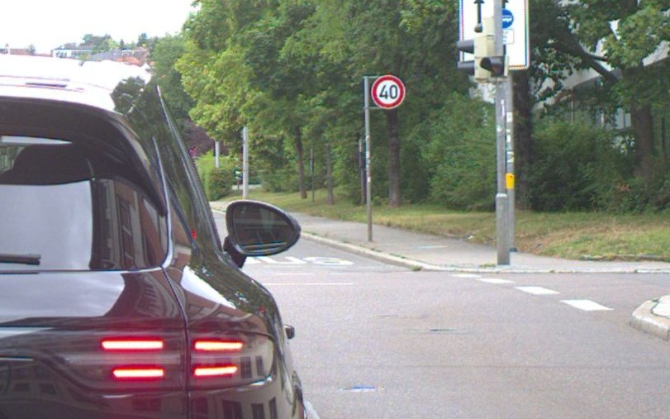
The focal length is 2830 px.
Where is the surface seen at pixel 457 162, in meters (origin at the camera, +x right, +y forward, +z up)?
(3.13, 72.99, 1.19)

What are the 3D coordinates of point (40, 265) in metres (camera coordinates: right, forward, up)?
(-0.57, 5.47, -0.11)

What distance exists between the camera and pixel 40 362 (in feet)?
17.4

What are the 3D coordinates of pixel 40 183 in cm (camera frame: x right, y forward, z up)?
(-58, 551, 5)

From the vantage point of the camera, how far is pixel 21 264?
5369 millimetres

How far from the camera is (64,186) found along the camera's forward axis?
5386 mm

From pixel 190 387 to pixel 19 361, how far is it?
39 cm

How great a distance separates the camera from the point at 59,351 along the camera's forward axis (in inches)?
209

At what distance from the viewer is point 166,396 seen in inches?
213

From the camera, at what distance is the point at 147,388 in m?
5.42

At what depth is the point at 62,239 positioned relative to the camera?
17.5 feet

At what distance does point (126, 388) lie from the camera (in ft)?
17.7

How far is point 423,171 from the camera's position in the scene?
2993 inches
